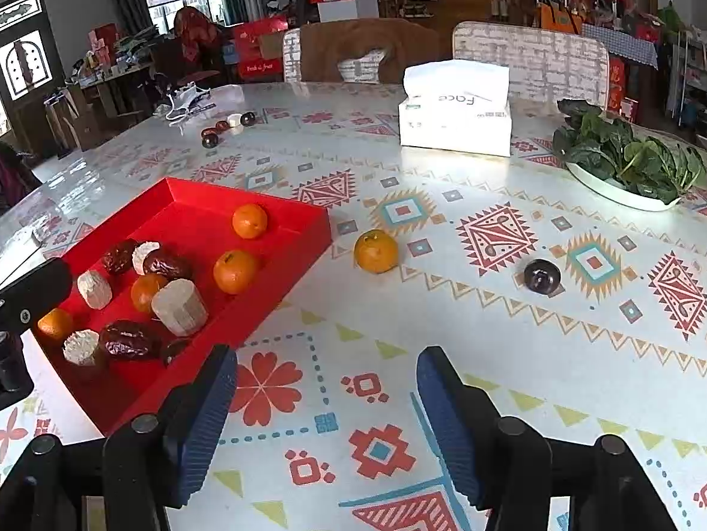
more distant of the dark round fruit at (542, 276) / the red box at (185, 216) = the red box
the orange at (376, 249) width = 33mm
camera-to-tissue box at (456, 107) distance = 387mm
